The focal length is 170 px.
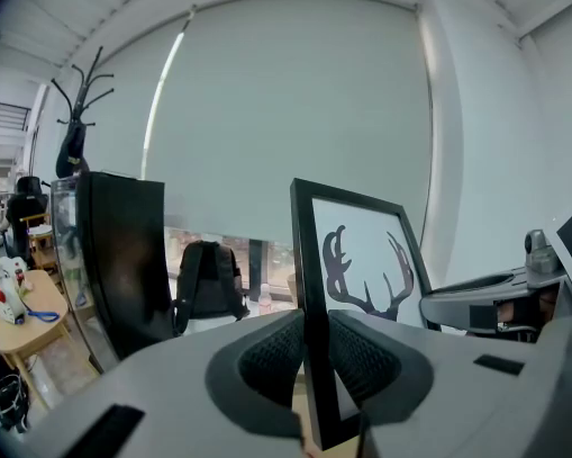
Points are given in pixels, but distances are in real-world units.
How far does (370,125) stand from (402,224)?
79.9cm

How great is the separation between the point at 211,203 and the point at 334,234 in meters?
0.87

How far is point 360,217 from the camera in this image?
5.83 inches

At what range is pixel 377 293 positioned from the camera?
126 millimetres

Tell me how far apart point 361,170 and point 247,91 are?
0.74 m

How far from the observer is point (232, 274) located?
83.9 centimetres

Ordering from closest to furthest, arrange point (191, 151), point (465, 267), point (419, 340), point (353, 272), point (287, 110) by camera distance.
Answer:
point (419, 340) → point (353, 272) → point (465, 267) → point (287, 110) → point (191, 151)

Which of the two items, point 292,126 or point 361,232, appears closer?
point 361,232

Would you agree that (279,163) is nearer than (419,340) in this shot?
No

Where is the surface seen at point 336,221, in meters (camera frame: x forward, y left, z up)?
(0.141, -0.043, 0.007)

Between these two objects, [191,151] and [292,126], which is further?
[191,151]

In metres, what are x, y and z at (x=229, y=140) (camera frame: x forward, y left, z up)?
(0.820, 0.302, 0.456)

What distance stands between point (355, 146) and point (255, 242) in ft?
2.31

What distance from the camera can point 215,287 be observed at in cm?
82.3

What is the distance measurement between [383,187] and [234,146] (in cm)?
78.2

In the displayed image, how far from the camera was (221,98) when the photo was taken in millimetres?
799

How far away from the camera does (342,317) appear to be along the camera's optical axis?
0.09 meters

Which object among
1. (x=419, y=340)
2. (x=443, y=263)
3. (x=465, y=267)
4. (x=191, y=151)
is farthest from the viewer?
(x=191, y=151)

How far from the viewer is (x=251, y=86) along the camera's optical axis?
2.514ft

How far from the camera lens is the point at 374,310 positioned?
0.12 meters

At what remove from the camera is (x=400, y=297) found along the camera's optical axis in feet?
0.42

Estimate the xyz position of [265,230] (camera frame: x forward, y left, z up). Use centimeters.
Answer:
(84.7, 10.1, -0.5)

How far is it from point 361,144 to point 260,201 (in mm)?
574
